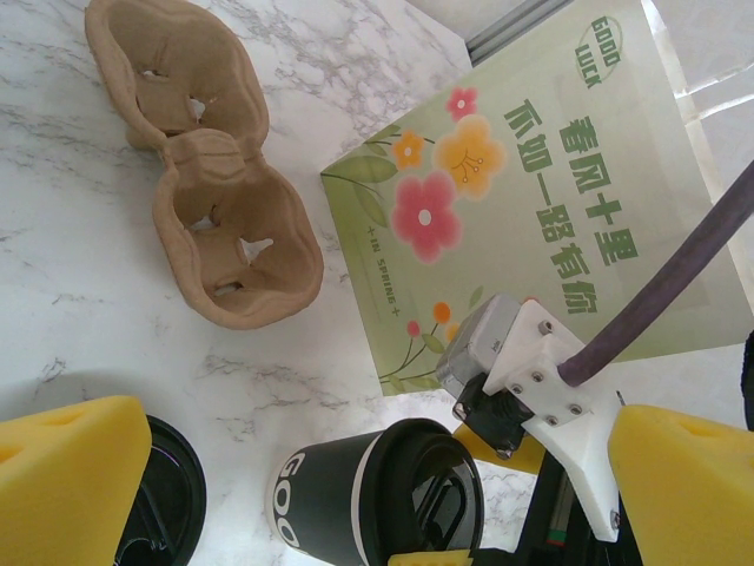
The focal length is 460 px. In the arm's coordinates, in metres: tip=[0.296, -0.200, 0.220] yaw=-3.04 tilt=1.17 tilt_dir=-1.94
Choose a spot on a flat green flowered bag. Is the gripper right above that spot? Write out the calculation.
Flat green flowered bag: at (530, 201)
Spot straight below the gripper: (71, 463)
Gap right in the image ≈ 0.168 m
Gap up in the image ≈ 0.158 m
Image right, in the arm's axes = (cos(yaw), sin(yaw)) = (cos(-3.04), sin(-3.04)) = (-0.995, -0.101)
Image up, in the arm's axes = (-sin(yaw), cos(yaw)) = (0.101, -0.995)
Move = gap right · image right + gap up · image up = 0.168 · (-0.995, -0.101) + 0.158 · (0.101, -0.995) = (-0.151, -0.174) m
Target = tip + move = (0.296, -0.200) + (-0.151, -0.174) = (0.145, -0.374) m
Distance to move = √((-0.151)² + (-0.174)²) = 0.230 m
Lined up (within 0.02 m)? 0.230 ≥ 0.02, so no
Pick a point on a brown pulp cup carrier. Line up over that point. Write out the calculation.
Brown pulp cup carrier: at (200, 177)
Spot straight below the gripper: (71, 463)
Gap right in the image ≈ 0.014 m
Gap up in the image ≈ 0.156 m
Image right, in the arm's axes = (cos(yaw), sin(yaw)) = (cos(-3.04), sin(-3.04)) = (-0.995, -0.101)
Image up, in the arm's axes = (-sin(yaw), cos(yaw)) = (0.101, -0.995)
Move = gap right · image right + gap up · image up = 0.014 · (-0.995, -0.101) + 0.156 · (0.101, -0.995) = (0.002, -0.157) m
Target = tip + move = (0.296, -0.200) + (0.002, -0.157) = (0.298, -0.357) m
Distance to move = √(0.002² + (-0.157)²) = 0.157 m
Lined up before the move (within 0.02 m)? 0.157 ≥ 0.02, so no
